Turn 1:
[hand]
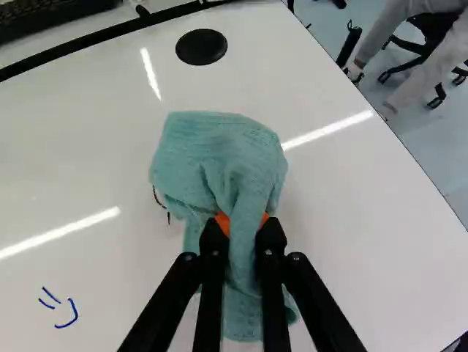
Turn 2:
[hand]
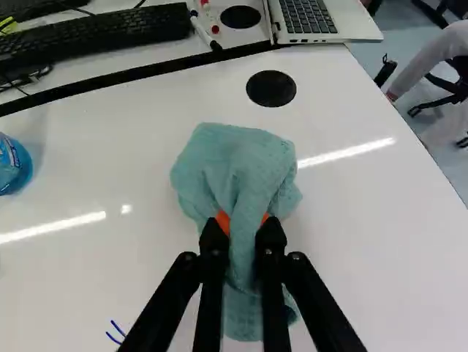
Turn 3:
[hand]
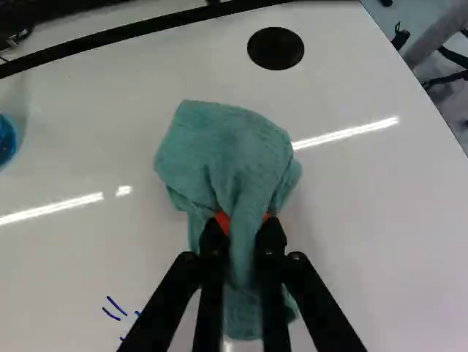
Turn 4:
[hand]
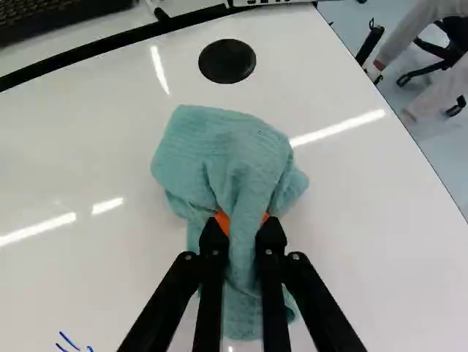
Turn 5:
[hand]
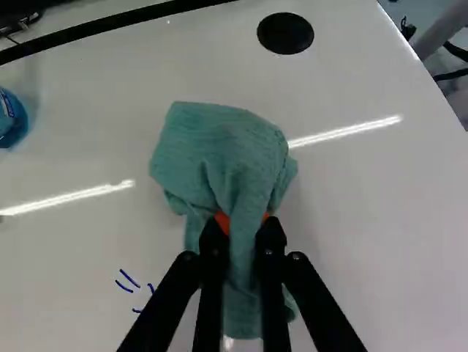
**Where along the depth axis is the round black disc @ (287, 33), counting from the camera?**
27.6 cm.

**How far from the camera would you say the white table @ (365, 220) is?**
20.7 cm.

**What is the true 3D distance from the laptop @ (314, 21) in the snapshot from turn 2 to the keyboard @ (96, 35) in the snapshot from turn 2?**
44.0 cm.

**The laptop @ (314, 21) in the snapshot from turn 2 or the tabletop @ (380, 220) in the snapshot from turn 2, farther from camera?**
The laptop.

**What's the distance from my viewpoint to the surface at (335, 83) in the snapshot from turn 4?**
26.1 cm.

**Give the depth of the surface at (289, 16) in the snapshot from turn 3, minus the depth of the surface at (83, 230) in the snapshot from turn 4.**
8.9 cm.

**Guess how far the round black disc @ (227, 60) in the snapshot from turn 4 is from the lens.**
27.2 cm.

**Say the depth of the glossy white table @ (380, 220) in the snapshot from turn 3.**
20.8 cm.

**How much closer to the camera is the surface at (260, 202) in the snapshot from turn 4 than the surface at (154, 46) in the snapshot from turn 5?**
14.6 cm.

